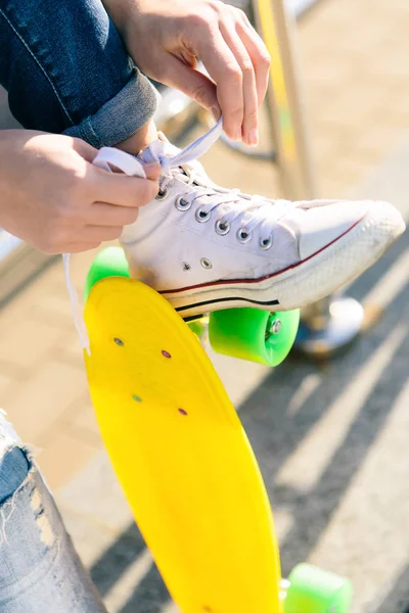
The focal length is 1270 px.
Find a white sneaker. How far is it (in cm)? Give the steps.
Position in the image: (244, 239)
Endpoints: (128, 227), (376, 257)
Apparent size = √((376 − 128)² + (257 − 227)²) = 250 px
Real size ≈ 23.0 cm
Distance from the camera = focal length × real size ÷ apparent size = 1270 × 23.0 ÷ 250 = 116.8 cm
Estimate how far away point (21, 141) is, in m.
1.027
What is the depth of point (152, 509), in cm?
130.1
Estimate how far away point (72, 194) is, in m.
1.005
